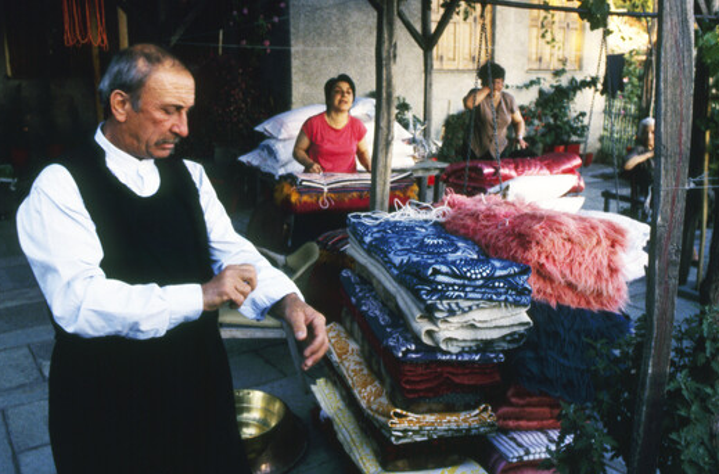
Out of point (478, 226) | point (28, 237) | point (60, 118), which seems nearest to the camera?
point (28, 237)

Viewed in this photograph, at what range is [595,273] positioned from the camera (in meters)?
2.50

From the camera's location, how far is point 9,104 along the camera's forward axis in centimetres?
886

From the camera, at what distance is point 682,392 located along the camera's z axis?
5.78 ft

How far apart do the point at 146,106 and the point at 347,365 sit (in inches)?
63.8

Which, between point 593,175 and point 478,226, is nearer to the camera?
point 478,226

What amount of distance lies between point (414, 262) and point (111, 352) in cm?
118

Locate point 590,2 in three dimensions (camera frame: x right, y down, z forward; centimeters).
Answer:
(137, -140, 357)

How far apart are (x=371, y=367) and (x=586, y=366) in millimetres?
900

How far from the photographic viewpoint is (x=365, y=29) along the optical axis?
9.38m

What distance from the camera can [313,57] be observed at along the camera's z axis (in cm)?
886

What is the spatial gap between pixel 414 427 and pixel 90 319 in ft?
4.63

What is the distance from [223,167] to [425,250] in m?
6.69

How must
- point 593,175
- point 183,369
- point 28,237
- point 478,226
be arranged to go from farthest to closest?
point 593,175 > point 478,226 > point 183,369 > point 28,237

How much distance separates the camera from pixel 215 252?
1.93m

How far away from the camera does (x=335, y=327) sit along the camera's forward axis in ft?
10.3

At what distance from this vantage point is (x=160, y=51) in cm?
163

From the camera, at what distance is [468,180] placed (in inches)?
183

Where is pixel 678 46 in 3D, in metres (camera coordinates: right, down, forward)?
(0.82, -0.49, 1.55)

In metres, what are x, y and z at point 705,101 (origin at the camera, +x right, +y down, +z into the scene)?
(2.64, -1.03, 4.60)

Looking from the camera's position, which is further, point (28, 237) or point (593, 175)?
point (593, 175)

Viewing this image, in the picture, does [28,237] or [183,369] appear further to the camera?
[183,369]

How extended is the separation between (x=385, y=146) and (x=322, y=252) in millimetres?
885
